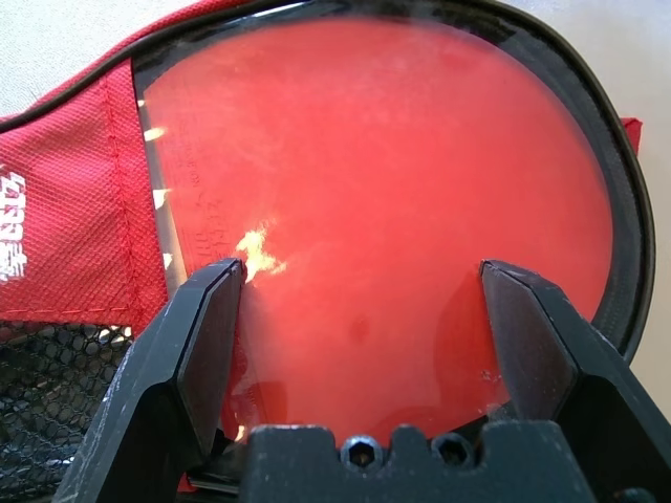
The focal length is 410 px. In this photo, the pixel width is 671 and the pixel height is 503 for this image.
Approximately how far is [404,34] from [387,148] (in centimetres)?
5.3

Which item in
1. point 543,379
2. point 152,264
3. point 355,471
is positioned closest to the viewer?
point 355,471

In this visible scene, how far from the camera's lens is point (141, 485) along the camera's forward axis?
0.067m

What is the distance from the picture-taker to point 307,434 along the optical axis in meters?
0.060

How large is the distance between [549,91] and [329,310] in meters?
0.125

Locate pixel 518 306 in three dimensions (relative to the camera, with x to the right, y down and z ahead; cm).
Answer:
(4.6, 1.3, 10.0)

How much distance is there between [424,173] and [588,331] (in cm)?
7.7

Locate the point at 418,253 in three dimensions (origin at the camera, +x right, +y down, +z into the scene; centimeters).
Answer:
(2.9, 0.0, 13.5)

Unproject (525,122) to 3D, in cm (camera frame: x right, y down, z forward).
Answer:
(7.4, -4.9, 15.6)

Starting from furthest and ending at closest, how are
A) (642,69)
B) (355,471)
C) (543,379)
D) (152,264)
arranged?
1. (642,69)
2. (152,264)
3. (543,379)
4. (355,471)

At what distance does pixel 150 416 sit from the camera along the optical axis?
72mm

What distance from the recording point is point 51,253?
116 mm

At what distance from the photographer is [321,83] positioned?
0.152 meters

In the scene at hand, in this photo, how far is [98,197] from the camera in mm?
122

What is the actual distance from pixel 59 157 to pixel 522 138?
0.521 feet

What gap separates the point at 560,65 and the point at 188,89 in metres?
0.144

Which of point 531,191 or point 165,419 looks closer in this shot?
point 165,419

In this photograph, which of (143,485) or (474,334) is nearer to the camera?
(143,485)

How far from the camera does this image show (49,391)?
109mm

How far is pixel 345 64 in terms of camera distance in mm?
156

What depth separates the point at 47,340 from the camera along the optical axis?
0.110m

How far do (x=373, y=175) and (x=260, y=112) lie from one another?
4.6cm

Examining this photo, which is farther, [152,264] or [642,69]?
[642,69]
